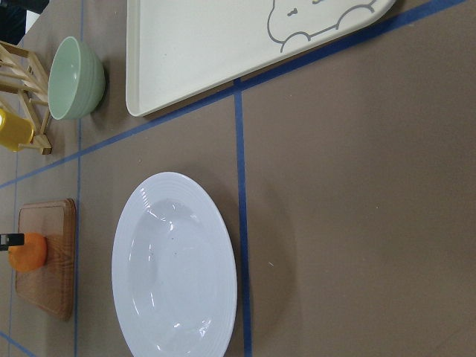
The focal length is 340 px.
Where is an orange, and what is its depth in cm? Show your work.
Position in the image: (28, 256)
Edges: (27, 233), (27, 271)
Size in the image = 271 - 233 = 38 px
Actual size ~ 7.2 cm
Distance from the camera = focal length * actual size / size in the image = 340 * 7.2 / 38 = 64.4 cm
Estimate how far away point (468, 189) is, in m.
0.214
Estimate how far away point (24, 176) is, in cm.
85.6
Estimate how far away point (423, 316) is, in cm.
22.6
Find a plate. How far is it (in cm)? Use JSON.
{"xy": [174, 269], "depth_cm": 40.2}
